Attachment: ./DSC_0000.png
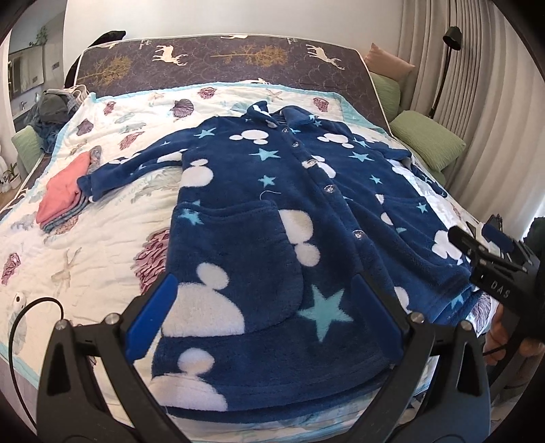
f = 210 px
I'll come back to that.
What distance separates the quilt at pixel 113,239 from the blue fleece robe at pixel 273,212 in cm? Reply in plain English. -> The 3D distance between the quilt at pixel 113,239 and the blue fleece robe at pixel 273,212 comes to 23.3 centimetres.
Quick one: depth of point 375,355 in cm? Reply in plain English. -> The estimated depth of point 375,355 from the camera is 12.2 centimetres.
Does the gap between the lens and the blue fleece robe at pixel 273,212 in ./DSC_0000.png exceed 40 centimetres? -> No
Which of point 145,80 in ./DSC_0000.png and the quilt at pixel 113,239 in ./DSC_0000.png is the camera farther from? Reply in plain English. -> In terms of distance to the camera, between point 145,80 in ./DSC_0000.png and the quilt at pixel 113,239 in ./DSC_0000.png the larger belongs to point 145,80 in ./DSC_0000.png.
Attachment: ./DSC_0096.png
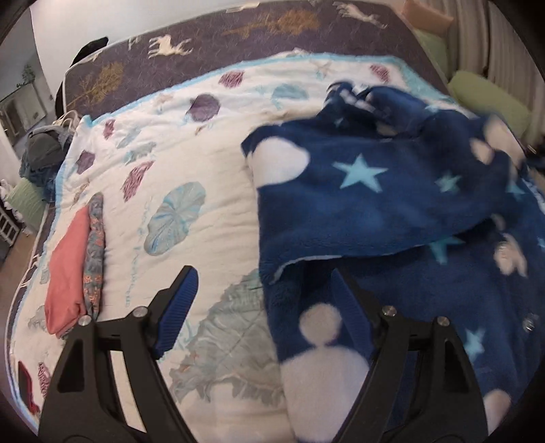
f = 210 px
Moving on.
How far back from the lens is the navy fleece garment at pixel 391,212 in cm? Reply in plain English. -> From the lens, the navy fleece garment at pixel 391,212 is about 13.5 centimetres away.
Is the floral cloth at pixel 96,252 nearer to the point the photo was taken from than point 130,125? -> Yes
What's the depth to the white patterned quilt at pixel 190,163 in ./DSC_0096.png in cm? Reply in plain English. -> In camera coordinates, the white patterned quilt at pixel 190,163 in ./DSC_0096.png has a depth of 31.2 centimetres.
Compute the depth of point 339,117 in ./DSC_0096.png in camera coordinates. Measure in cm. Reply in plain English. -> Looking through the camera, point 339,117 in ./DSC_0096.png is about 23.4 centimetres away.
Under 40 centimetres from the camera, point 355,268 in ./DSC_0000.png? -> Yes
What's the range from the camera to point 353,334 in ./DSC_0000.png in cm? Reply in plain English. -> Measured from the camera, point 353,334 in ./DSC_0000.png is 14.3 centimetres away.
